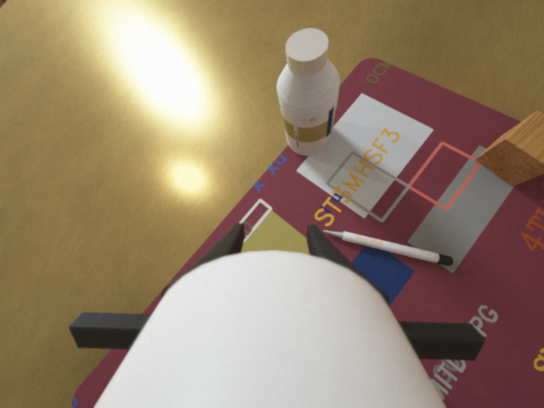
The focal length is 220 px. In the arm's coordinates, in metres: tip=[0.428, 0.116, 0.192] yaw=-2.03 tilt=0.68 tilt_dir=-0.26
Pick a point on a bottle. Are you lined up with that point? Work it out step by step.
Bottle: at (308, 93)
Going straight down, the gripper lands at: (292, 249)
Gap right in the image ≈ 0.020 m
Gap up in the image ≈ 0.113 m
Image right, in the arm's axes = (cos(yaw), sin(yaw)) = (cos(-2.03), sin(-2.03)) = (-0.443, -0.896)
Image up, in the arm's axes = (-sin(yaw), cos(yaw)) = (0.896, -0.443)
Move = gap right * image right + gap up * image up = 0.020 * (-0.443, -0.896) + 0.113 * (0.896, -0.443) = (0.092, -0.068) m
Goal = tip + move = (0.428, 0.116) + (0.092, -0.068) = (0.520, 0.048) m
Distance to move = sqrt(0.092^2 + (-0.068)^2) = 0.114 m
Lined up (within 0.02 m)? 0.114 >= 0.02, so no
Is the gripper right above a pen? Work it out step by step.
Pen: at (393, 247)
Going straight down, the gripper lands at: (292, 249)
Gap right in the image ≈ 0.095 m
Gap up in the image ≈ 0.001 m
Image right, in the arm's axes = (cos(yaw), sin(yaw)) = (cos(-2.03), sin(-2.03)) = (-0.443, -0.896)
Image up, in the arm's axes = (-sin(yaw), cos(yaw)) = (0.896, -0.443)
Move = gap right * image right + gap up * image up = 0.095 * (-0.443, -0.896) + 0.001 * (0.896, -0.443) = (-0.041, -0.086) m
Goal = tip + move = (0.428, 0.116) + (-0.041, -0.086) = (0.387, 0.030) m
Distance to move = sqrt((-0.041)^2 + (-0.086)^2) = 0.095 m
Lined up (within 0.02 m)? 0.095 >= 0.02, so no
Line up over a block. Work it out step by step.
Block: at (518, 151)
Going straight down, the gripper lands at: (292, 249)
Gap right in the image ≈ 0.193 m
Gap up in the image ≈ 0.080 m
Image right, in the arm's axes = (cos(yaw), sin(yaw)) = (cos(-2.03), sin(-2.03)) = (-0.443, -0.896)
Image up, in the arm's axes = (-sin(yaw), cos(yaw)) = (0.896, -0.443)
Move = gap right * image right + gap up * image up = 0.193 * (-0.443, -0.896) + 0.080 * (0.896, -0.443) = (-0.014, -0.208) m
Goal = tip + move = (0.428, 0.116) + (-0.014, -0.208) = (0.414, -0.092) m
Distance to move = sqrt((-0.014)^2 + (-0.208)^2) = 0.208 m
Lined up before moving (within 0.02 m)? 0.208 >= 0.02, so no
